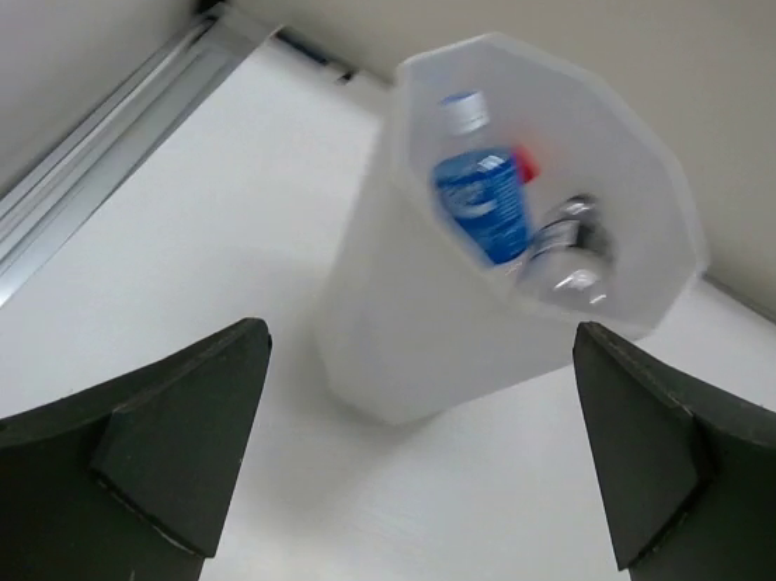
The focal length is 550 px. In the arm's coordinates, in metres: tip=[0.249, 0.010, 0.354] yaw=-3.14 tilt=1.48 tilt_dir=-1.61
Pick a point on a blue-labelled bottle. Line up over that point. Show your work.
Blue-labelled bottle: pixel (479, 187)
Spot straight below the gripper: (224, 522)
Error right in the picture ~ 0.090 m
Error up in the picture ~ 0.182 m
Picture right, in the arm's axes = (cos(yaw), sin(yaw)) = (cos(-3.14), sin(-3.14)) = (-1.000, -0.002)
Picture up, in the arm's axes = (-sin(yaw), cos(yaw)) = (0.002, -1.000)
Move = error right * picture right + error up * picture up = 0.090 * (-1.000, -0.002) + 0.182 * (0.002, -1.000) = (-0.090, -0.182) m
Goal = tip + move = (0.249, 0.010) + (-0.090, -0.182) = (0.159, -0.172) m
Distance to move = sqrt((-0.090)**2 + (-0.182)**2) = 0.203 m
Lined up already (within 0.02 m)? 0.203 >= 0.02, so no
